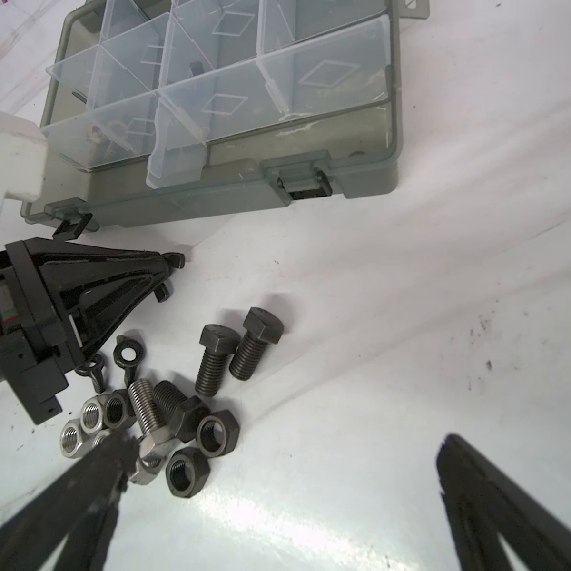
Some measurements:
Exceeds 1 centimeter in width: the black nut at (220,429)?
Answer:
yes
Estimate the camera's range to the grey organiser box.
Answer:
about 22.4 centimeters
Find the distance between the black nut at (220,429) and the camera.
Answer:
about 20.6 centimeters
